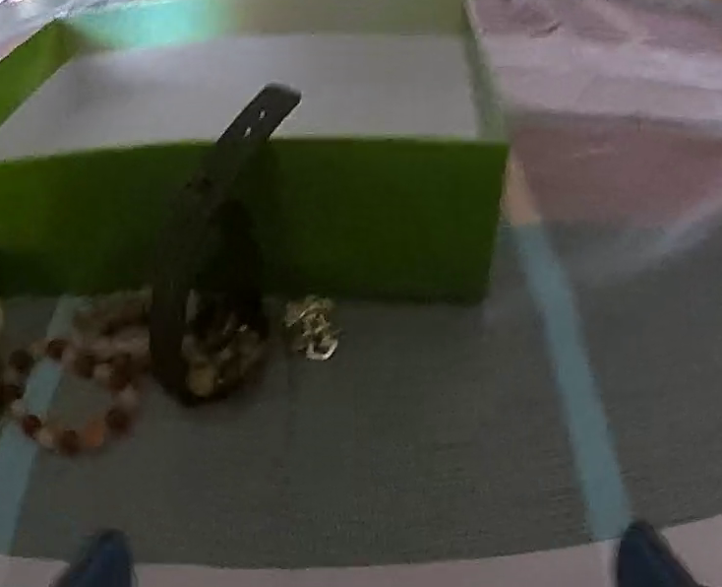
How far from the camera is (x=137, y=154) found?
0.198m

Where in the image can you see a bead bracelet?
(81,400)

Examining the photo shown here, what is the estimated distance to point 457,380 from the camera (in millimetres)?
213

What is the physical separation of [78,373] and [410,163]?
0.148m

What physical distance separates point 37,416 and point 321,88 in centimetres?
26.3

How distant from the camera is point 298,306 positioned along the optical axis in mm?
238

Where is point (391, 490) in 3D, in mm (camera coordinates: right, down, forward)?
(10, 62, 183)

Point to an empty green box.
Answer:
[385,213]

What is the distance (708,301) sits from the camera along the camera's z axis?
0.240 meters

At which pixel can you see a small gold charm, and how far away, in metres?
[312,328], 0.228 metres

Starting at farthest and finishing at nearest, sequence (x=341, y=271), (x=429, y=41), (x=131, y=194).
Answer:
(x=429, y=41) → (x=341, y=271) → (x=131, y=194)

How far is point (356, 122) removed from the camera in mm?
339

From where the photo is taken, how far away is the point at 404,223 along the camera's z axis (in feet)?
0.700

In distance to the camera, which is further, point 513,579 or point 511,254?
point 511,254

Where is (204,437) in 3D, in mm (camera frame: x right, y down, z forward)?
(-54, 48, 198)

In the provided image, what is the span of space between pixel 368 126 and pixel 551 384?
189 mm

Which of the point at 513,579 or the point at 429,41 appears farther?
the point at 429,41

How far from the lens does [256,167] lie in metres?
0.200

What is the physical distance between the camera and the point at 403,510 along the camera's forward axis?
0.583 ft

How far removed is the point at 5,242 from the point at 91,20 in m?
0.207
